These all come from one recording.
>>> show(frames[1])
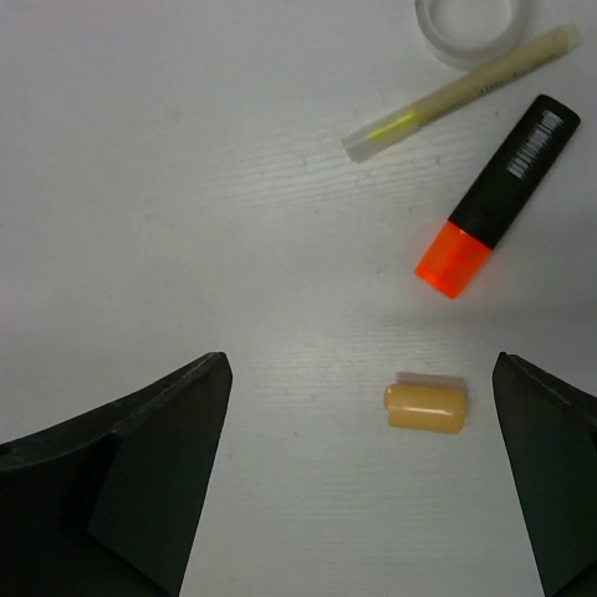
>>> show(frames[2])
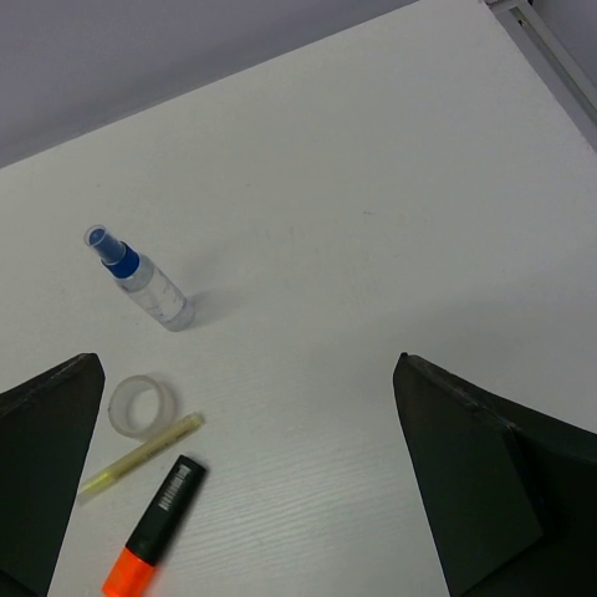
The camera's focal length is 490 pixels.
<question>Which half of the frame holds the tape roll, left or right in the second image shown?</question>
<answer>Left.</answer>
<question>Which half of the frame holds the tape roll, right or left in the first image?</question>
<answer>Right.</answer>
